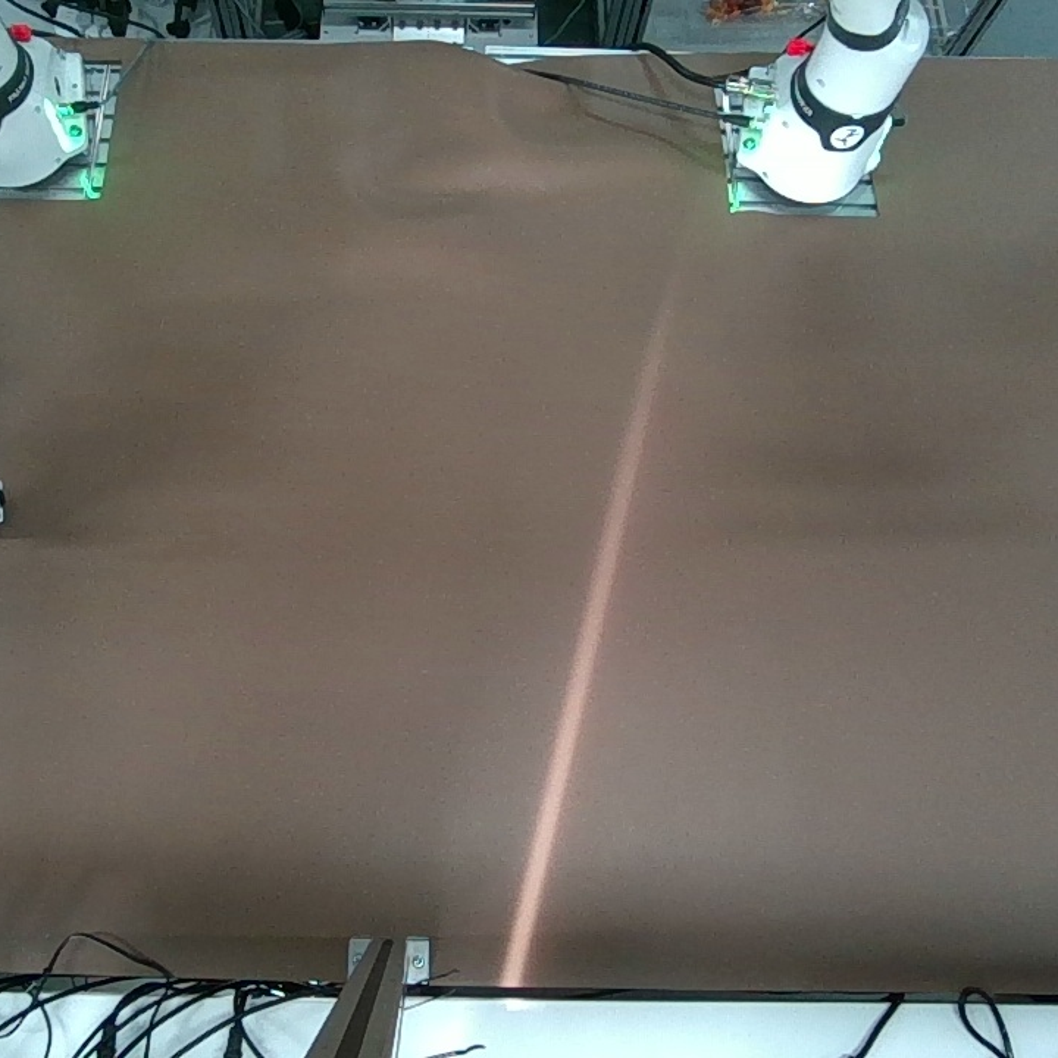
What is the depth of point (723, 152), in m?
1.266
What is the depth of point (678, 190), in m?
1.250
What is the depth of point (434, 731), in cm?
103.3
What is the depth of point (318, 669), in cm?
105.1
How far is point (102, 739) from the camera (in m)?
1.029
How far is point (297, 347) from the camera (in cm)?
118.2
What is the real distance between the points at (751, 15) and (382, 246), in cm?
151.2
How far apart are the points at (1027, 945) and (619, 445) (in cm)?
66.2
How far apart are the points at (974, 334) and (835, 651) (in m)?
0.456
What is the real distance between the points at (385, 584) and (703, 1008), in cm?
53.9
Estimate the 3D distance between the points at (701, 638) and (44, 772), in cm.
72.5
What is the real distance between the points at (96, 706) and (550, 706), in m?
0.491
